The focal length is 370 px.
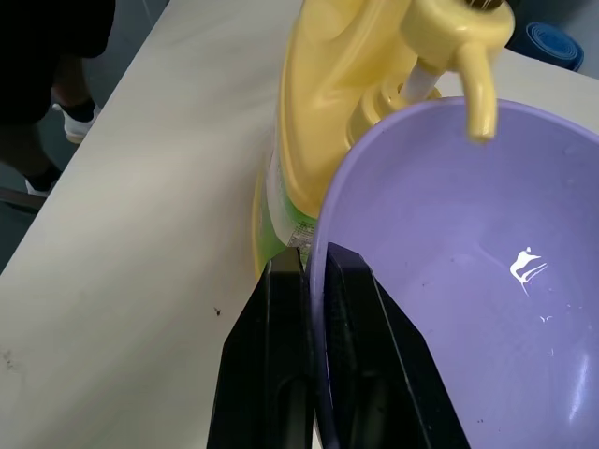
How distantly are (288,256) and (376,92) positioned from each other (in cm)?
7.6

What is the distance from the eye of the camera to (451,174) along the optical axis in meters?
0.132

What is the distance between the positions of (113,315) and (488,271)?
0.736 ft

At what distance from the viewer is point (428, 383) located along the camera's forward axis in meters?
0.061

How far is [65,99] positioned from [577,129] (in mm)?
1070

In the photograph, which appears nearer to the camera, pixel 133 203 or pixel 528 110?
pixel 528 110

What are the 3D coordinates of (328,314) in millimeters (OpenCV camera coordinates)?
(7, 18, 75)

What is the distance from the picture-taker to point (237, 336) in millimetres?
67

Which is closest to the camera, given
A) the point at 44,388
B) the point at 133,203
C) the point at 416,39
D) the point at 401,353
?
the point at 401,353

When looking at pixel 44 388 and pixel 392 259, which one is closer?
pixel 392 259

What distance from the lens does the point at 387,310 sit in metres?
0.070

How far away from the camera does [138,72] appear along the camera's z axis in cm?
35.5

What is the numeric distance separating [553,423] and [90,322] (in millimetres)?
251

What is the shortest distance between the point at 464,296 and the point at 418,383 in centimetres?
9.0

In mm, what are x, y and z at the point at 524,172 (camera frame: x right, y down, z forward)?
(83, -19, 132)

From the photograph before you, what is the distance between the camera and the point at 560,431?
127mm

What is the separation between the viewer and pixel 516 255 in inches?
5.62

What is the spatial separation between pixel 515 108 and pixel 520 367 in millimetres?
92

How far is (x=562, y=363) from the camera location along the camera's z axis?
0.136 m

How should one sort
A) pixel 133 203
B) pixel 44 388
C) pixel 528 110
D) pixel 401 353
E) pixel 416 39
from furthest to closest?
pixel 133 203
pixel 44 388
pixel 528 110
pixel 416 39
pixel 401 353

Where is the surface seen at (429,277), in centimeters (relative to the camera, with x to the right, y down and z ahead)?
(5.0, 2.0, 13.8)

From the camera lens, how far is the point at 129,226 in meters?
0.277

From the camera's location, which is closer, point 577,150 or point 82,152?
point 577,150
